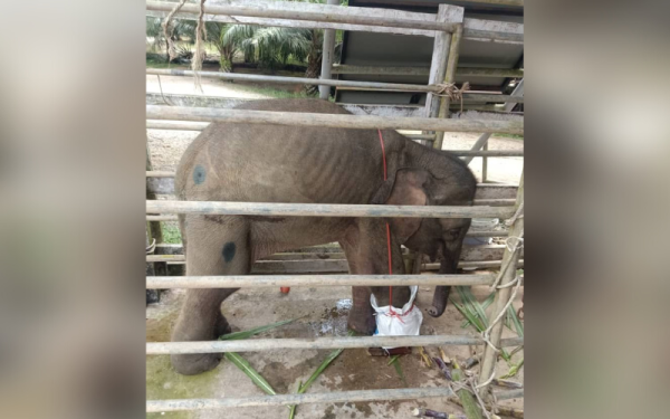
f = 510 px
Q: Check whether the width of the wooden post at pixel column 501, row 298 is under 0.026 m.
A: No.
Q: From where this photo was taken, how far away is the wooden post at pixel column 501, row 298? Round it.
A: 2.1 m.
